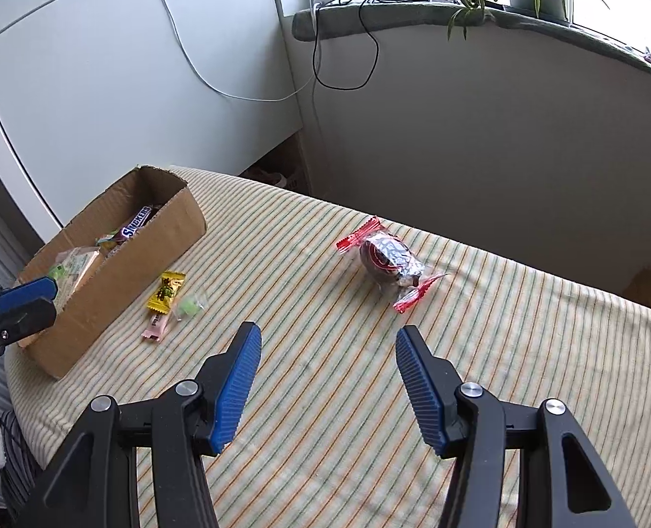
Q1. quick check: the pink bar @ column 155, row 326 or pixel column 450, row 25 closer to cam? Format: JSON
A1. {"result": "pink bar @ column 155, row 326"}

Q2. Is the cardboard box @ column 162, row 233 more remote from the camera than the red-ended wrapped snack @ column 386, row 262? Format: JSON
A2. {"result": true}

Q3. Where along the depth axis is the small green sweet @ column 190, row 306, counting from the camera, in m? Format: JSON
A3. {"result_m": 0.256}

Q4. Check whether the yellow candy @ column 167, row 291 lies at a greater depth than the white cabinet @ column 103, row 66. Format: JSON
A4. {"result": false}

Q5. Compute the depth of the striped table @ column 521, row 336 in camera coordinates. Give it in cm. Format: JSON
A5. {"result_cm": 18.7}

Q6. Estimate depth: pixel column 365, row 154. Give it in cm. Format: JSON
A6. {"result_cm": 69.7}

